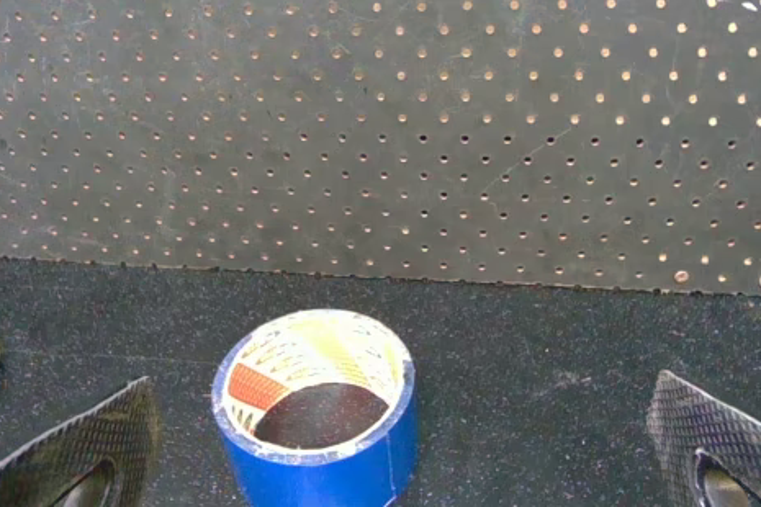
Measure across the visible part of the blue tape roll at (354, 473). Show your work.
True size: about 8.5 cm
Opposite edges: (213, 408), (414, 408)
Size in the image = 414 - 213 = 201 px
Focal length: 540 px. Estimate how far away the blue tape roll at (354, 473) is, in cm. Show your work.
Distance from the camera = focal length * true size / size in the image = 540 * 8.5 / 201 = 22.8 cm
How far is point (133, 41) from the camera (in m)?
0.333
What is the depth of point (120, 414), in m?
0.085
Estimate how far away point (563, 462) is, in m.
0.251
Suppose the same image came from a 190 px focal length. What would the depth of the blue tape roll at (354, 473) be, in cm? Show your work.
Distance from the camera = focal length * true size / size in the image = 190 * 8.5 / 201 = 8.0 cm
